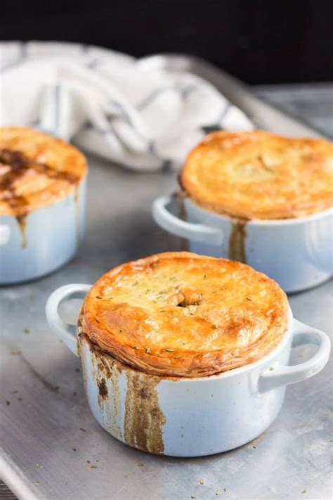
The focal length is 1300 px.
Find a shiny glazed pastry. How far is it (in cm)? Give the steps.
Location: (184, 315)
Endpoints: (81, 313), (286, 315)
Size in the image = √((286 − 81)² + (315 − 313)²) = 205 px
Real size ≈ 10.1 cm
Depth = focal length × real size ÷ size in the image = 1300 × 10.1 ÷ 205 = 64.0 cm
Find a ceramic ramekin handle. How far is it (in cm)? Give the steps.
Location: (56, 318)
Endpoints: (67, 285), (67, 346)
Size in the image = 346 − 285 = 61 px
Real size ≈ 3.2 cm
Depth = focal length × real size ÷ size in the image = 1300 × 3.2 ÷ 61 = 68.2 cm
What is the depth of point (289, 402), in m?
0.683
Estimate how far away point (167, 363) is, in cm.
61.1
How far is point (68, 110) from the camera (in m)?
0.912
